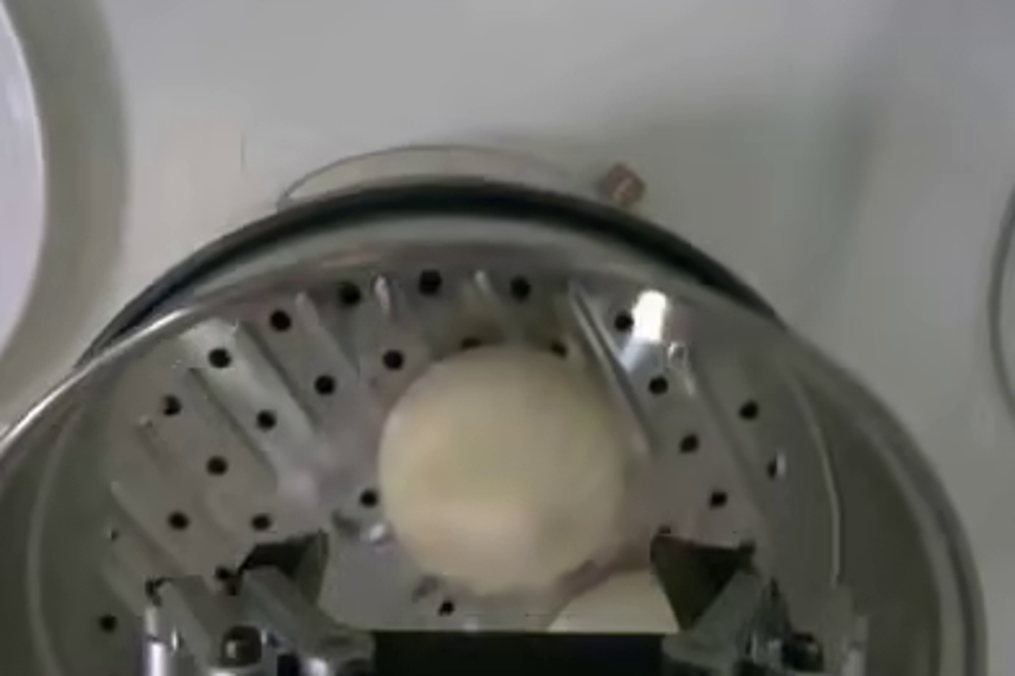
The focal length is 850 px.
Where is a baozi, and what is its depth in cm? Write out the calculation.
Pixel: (501, 472)
Endpoints: (502, 345), (502, 594)
Size in the image = 594 - 345 = 249 px
Physical size ≈ 7.6 cm
Depth = focal length * physical size / size in the image = 850 * 7.6 / 249 = 25.9 cm
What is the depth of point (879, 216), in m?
0.414
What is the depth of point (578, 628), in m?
0.299
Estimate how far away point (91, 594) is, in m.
0.293
